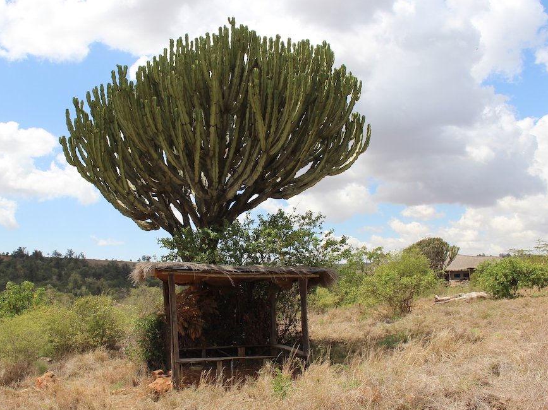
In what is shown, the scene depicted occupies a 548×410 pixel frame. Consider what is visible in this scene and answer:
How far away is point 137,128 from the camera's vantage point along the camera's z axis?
32.7ft

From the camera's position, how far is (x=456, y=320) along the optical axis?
13.3m

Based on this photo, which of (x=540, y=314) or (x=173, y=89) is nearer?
(x=173, y=89)

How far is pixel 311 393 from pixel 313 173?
5.88 metres

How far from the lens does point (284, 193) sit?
11.2m

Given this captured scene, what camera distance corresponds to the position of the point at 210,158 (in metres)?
10.1

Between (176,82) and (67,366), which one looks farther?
(67,366)

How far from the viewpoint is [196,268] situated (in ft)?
27.6

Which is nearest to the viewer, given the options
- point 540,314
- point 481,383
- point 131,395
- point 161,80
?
point 481,383

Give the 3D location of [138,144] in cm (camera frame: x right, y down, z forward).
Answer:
(-272, -123, 1001)

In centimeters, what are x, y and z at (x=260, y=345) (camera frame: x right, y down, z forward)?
(-30, 308, 1109)

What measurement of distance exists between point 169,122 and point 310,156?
122 inches

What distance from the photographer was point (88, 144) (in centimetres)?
1048

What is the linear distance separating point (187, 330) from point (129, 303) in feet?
28.9

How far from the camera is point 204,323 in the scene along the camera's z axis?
10.8 meters

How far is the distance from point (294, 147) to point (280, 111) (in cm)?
88

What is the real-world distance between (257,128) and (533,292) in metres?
15.0

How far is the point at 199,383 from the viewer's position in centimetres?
902

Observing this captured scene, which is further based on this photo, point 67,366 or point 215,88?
point 67,366

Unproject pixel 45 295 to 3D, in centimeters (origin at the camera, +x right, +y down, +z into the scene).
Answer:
(-863, 342, 1851)

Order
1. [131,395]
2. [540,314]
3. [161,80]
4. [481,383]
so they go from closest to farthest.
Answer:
[481,383], [131,395], [161,80], [540,314]

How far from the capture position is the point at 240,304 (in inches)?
449

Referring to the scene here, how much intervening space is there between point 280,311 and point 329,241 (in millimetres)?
2251
